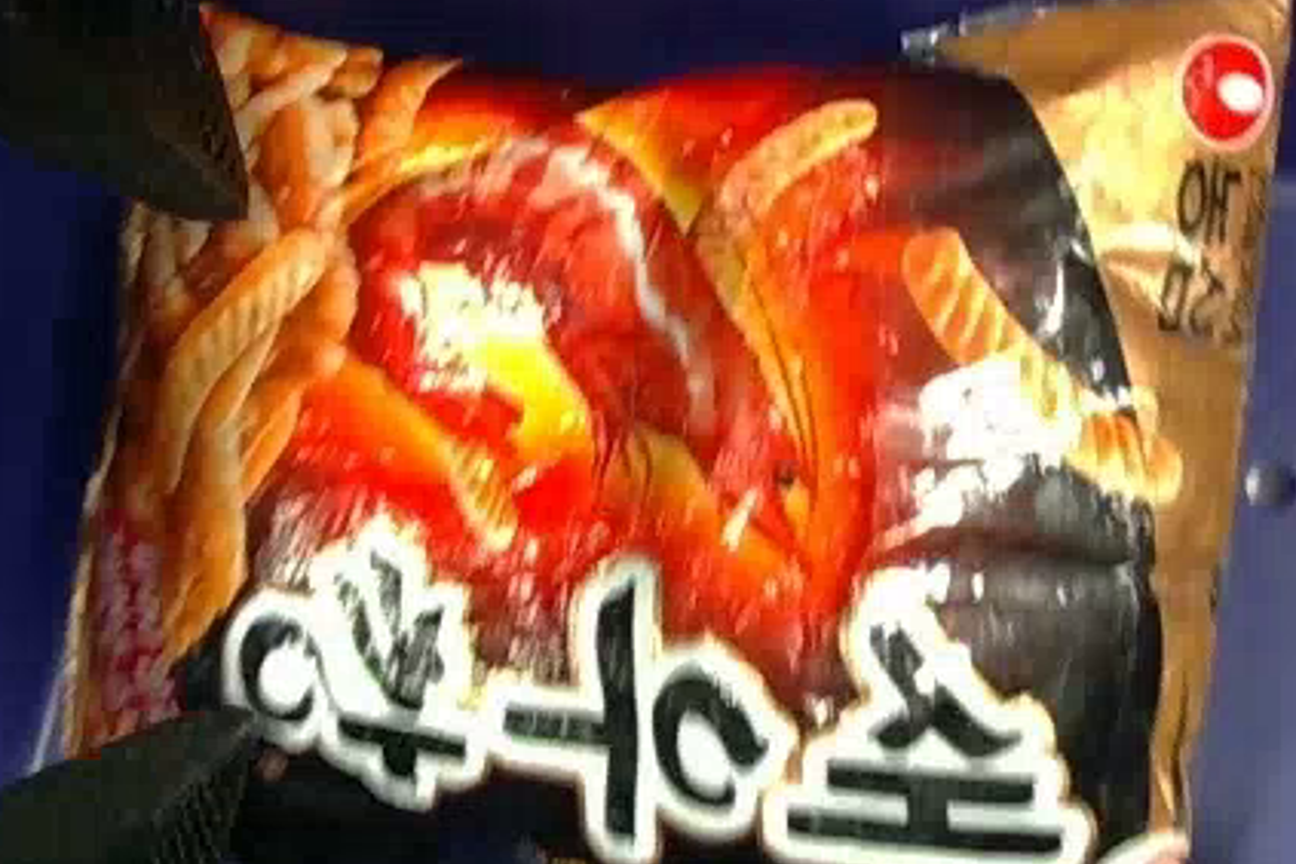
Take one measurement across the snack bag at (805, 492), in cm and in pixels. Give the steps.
True span: about 18.8 cm
Endpoints: (117, 404), (1223, 546)
Span in the image = sqrt((1223 - 117)^2 + (546 - 404)^2) = 1115 px
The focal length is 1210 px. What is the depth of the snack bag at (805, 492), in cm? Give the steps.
Depth = focal length * true span / span in the image = 1210 * 18.8 / 1115 = 20.4 cm
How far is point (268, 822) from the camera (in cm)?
20.5
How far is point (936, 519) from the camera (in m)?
0.181
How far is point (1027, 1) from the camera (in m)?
0.186
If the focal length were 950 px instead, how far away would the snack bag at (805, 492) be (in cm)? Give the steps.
Depth = focal length * true span / span in the image = 950 * 18.8 / 1115 = 16.0 cm
